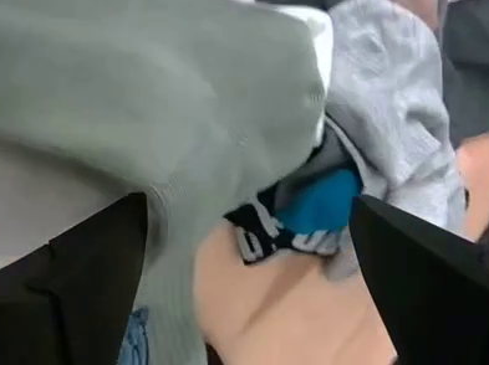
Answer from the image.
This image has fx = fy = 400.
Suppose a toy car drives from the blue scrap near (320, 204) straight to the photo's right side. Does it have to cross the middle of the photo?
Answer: no
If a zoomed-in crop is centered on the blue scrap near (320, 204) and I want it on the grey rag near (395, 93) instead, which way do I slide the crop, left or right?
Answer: right
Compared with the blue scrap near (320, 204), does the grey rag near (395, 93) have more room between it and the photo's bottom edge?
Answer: yes
